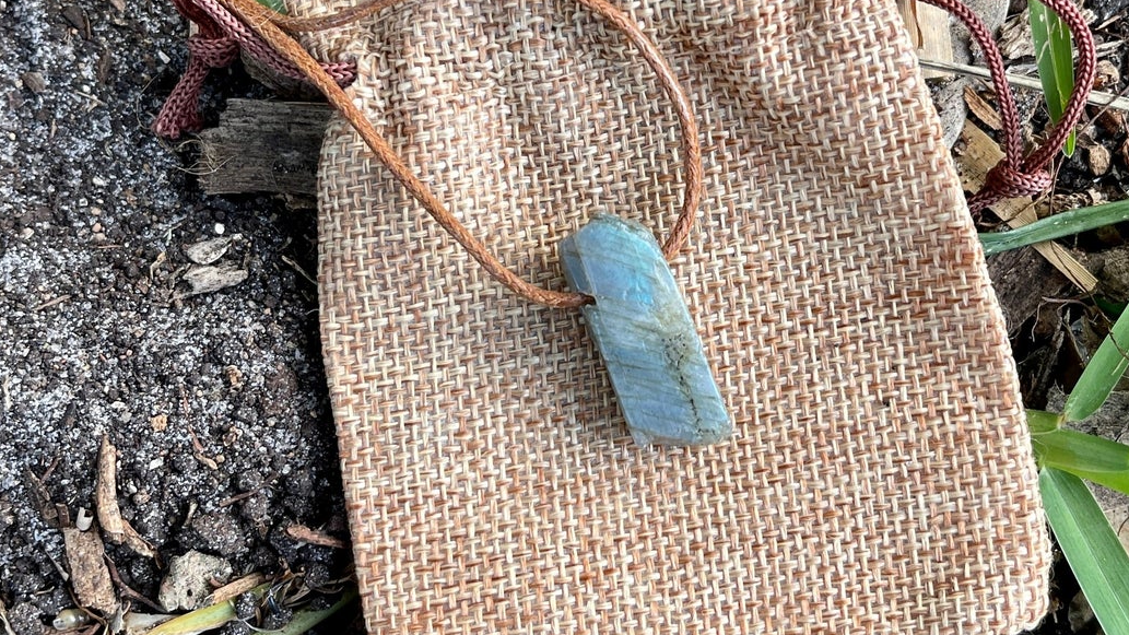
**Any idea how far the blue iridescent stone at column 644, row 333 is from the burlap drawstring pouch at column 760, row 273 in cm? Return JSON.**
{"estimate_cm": 1.9}

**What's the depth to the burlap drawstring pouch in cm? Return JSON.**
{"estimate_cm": 23.2}

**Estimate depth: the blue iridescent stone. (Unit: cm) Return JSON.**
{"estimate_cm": 22.2}

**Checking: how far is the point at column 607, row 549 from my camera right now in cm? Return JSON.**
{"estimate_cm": 23.0}

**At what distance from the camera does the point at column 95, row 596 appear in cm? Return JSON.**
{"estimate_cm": 22.8}

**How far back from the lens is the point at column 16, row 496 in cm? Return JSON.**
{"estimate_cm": 22.9}

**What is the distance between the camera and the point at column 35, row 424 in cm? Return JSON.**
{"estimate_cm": 23.0}

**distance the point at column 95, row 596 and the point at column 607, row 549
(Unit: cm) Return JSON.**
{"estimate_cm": 6.5}

